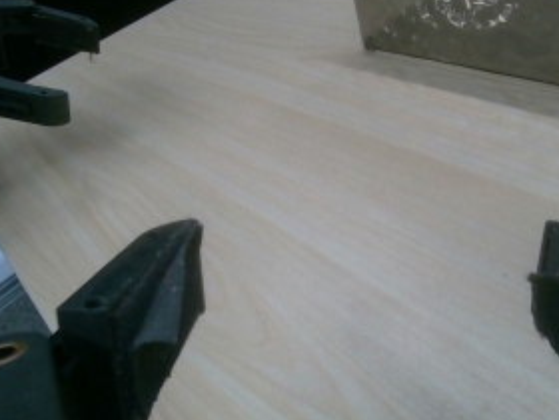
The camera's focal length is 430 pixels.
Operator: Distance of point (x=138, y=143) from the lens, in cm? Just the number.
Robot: 33.0
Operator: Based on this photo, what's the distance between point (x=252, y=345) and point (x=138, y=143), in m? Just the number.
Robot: 0.202
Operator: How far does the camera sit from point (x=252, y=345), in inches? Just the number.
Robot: 7.2
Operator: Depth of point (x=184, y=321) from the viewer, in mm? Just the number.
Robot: 89
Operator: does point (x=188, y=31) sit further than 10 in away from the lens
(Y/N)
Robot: Y
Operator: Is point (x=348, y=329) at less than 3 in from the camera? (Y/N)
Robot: N
